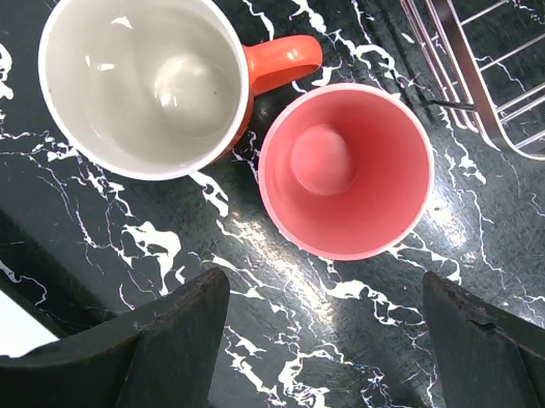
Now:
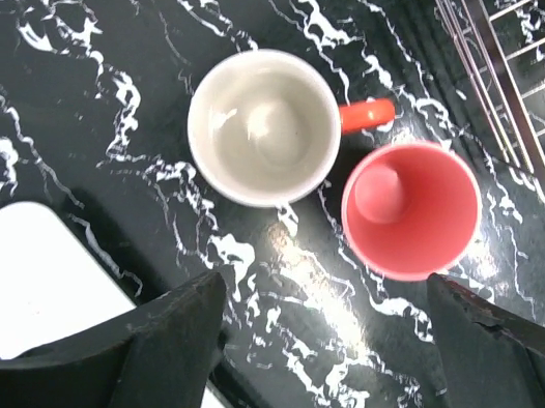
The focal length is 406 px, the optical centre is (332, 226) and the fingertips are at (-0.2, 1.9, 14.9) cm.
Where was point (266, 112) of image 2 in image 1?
[175, 69]
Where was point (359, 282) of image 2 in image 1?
[306, 264]
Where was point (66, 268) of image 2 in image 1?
out of view
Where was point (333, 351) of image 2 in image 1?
[283, 345]
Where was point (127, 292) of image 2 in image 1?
[24, 302]
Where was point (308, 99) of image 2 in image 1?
[214, 41]
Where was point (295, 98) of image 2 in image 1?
[203, 46]
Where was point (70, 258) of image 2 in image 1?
out of view
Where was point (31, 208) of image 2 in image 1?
out of view
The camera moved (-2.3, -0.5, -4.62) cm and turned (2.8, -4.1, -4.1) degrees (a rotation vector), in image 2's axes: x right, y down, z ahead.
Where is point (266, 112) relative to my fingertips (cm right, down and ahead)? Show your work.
In image 1: (175, 69)
Lens distortion: small
Corrected for the turn = (175, 69) rotated by (-2.8, 4.1, 4.1) degrees = (220, 85)
Shift in x = 220 − 266 = -46 px
Pixels from centre = 220 − 332 = -112 px
Depth = (focal length × move right − pixels from centre × move ahead) ÷ shift = (406 × (-2.3) − (-112) × (-4.62)) ÷ (-46) = (-933.8 − 517.44) ÷ (-46) = -1451.24 ÷ (-46) = 31.5 cm
Right of the camera = (x − centre x) × depth ÷ focal length = (266 − 332) × 31.5 ÷ 406 = -5.1 cm
Down from the camera = (y − centre y) × depth ÷ focal length = (112 − 226) × 31.5 ÷ 406 = -8.8 cm
From the fingertips = (right, down, depth) − fingertips = (-5.1, -8.8, 31.5) − (-0.2, 1.9, 14.9) = (-4.9, -10.7, 16.6) cm
Between the fingers? no
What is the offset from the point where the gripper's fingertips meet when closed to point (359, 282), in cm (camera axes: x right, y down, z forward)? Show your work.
In image 1: (306, 264)
Lens distortion: small
Corrected for the turn = (306, 264) rotated by (-2.8, 4.1, 4.1) degrees = (332, 283)
Shift in x = 332 − 359 = -27 px
Pixels from centre = 332 − 332 = 0 px
Depth = (focal length × move right − pixels from centre × move ahead) ÷ shift = (406 × (-2.3) − 0 × (-4.62)) ÷ (-27) = (-933.8 − 0) ÷ (-27) = -933.8 ÷ (-27) = 34.6 cm
Right of the camera = (x − centre x) × depth ÷ focal length = (359 − 332) × 34.6 ÷ 406 = 2.3 cm
Down from the camera = (y − centre y) × depth ÷ focal length = (282 − 226) × 34.6 ÷ 406 = 4.8 cm
From the fingertips = (right, down, depth) − fingertips = (2.3, 4.8, 34.6) − (-0.2, 1.9, 14.9) = (2.5, 2.9, 19.7) cm
Between the fingers? no
